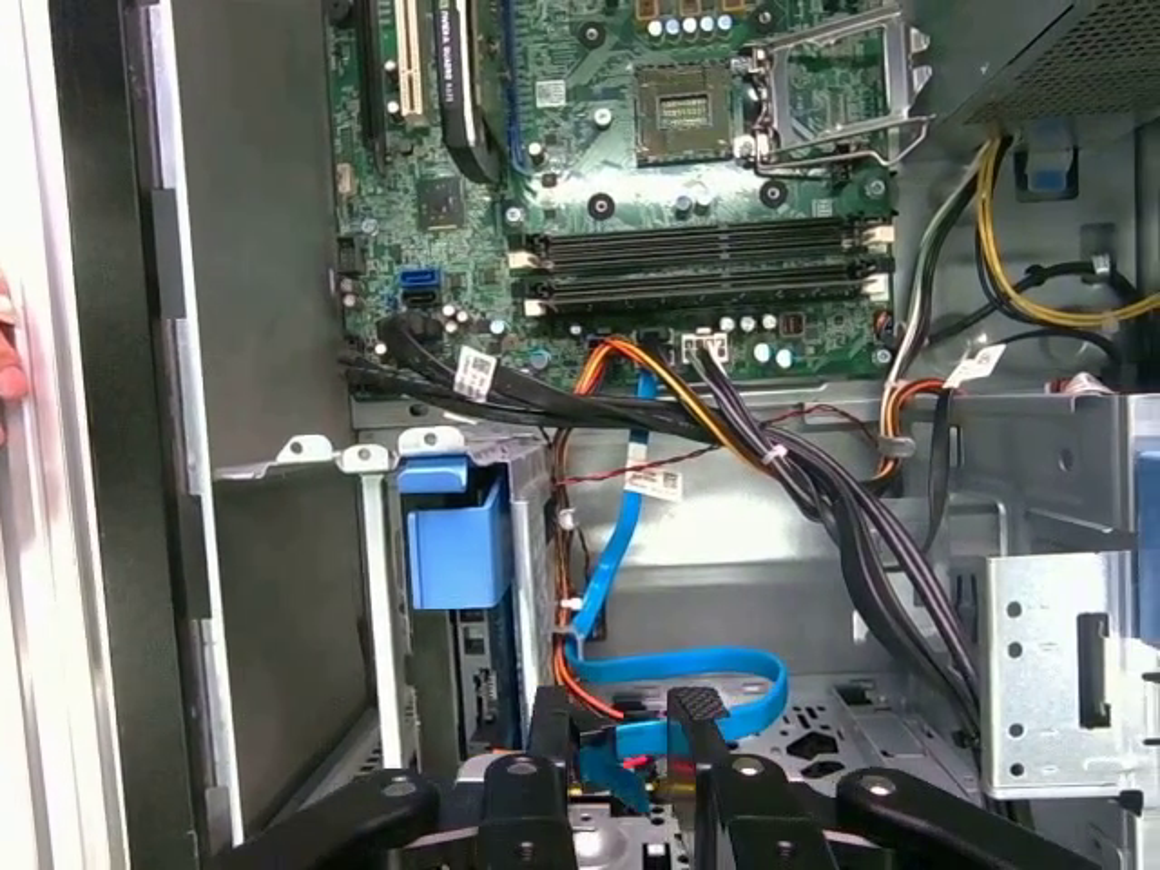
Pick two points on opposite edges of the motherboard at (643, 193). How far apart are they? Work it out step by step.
Real size ≈ 24.6 cm
Edge pixels: (336, 193), (892, 193)
Size in the image = 892 − 336 = 556 px
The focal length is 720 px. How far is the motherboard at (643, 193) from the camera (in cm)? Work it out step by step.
Depth = focal length × real size ÷ size in the image = 720 × 24.6 ÷ 556 = 31.9 cm
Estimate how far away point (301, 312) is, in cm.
28.2
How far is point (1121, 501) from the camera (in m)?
0.175
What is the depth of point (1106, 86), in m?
0.246
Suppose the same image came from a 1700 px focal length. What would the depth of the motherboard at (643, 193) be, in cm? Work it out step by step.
Depth = focal length × real size ÷ size in the image = 1700 × 24.6 ÷ 556 = 75.2 cm
